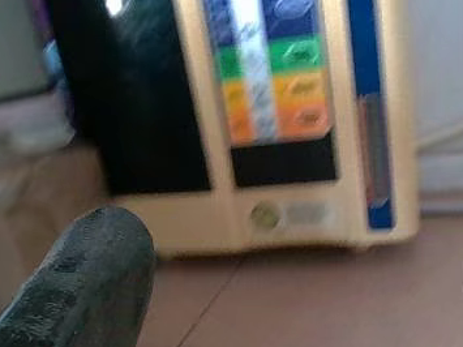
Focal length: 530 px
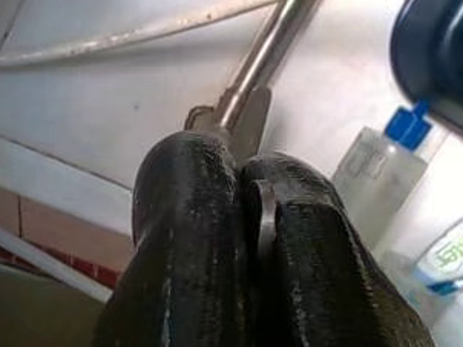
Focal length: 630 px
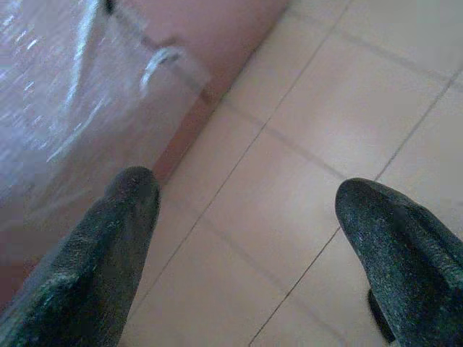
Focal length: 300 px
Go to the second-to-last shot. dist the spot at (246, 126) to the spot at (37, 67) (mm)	153
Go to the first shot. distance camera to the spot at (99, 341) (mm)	75
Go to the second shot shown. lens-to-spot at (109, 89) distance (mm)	448
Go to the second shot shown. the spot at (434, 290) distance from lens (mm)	546
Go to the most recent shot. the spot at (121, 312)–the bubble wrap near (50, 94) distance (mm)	400
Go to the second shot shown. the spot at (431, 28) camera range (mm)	495
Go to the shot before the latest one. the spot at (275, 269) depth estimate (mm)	68
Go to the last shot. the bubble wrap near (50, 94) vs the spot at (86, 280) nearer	spot at (86, 280)
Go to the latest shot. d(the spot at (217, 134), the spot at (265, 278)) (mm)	404
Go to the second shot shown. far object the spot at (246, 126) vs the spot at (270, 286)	spot at (246, 126)
